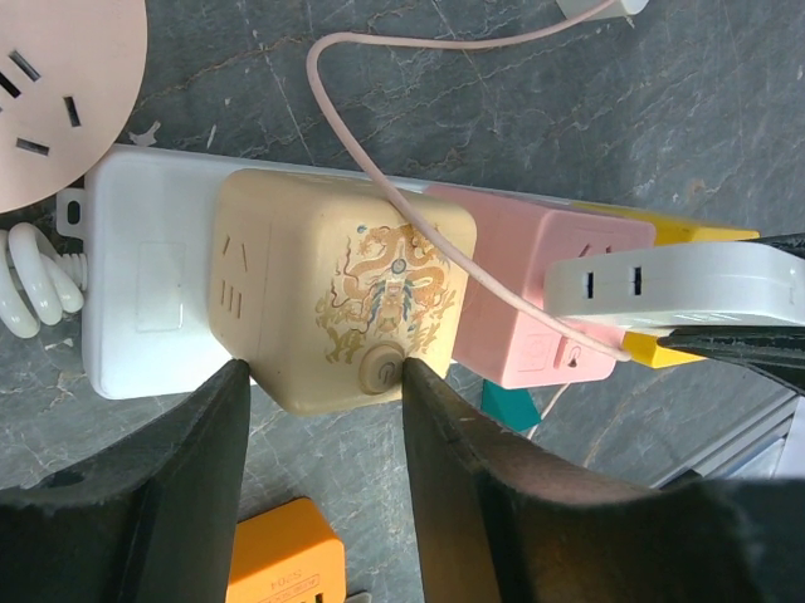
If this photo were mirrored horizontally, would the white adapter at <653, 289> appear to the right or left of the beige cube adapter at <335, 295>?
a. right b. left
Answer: b.
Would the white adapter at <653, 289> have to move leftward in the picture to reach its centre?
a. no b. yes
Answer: b.
